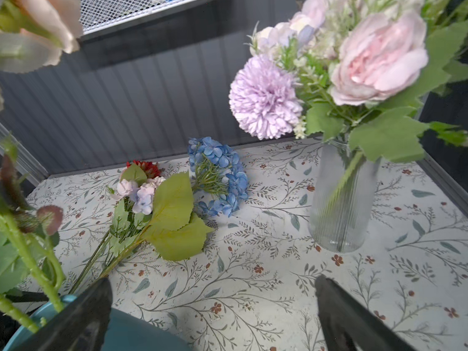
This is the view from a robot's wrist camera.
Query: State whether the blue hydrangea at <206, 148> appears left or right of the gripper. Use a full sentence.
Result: The blue hydrangea at <206, 148> lies to the gripper's left.
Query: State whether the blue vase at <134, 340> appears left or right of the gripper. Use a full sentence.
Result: The blue vase at <134, 340> lies to the gripper's left.
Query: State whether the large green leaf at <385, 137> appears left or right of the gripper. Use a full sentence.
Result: The large green leaf at <385, 137> lies to the gripper's right.
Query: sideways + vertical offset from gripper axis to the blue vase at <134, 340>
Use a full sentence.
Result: To line the gripper up with the blue vase at <134, 340> in its own frame, it should move 7.2 centimeters left and 12.7 centimeters down.
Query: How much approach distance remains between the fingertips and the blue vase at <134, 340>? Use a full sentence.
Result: The gripper's remaining advance to be level with the blue vase at <134, 340> is 4.4 centimeters.
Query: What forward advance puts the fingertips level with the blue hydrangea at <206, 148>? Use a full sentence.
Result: The blue hydrangea at <206, 148> lies ahead of the gripper tips, along the gripper axis, by 33.0 centimeters.
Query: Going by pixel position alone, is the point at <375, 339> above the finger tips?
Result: No.
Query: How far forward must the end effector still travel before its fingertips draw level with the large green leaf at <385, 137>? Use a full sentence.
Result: In the gripper's forward direction, the gap from the tips to the large green leaf at <385, 137> measures 8.7 centimeters.
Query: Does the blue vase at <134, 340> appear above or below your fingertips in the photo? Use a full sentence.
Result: In the photo, the blue vase at <134, 340> is below the fingertips.
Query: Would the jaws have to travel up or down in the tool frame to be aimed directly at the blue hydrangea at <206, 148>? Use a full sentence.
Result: To aim directly at the blue hydrangea at <206, 148>, the end effector must shift, in its own frame, down.
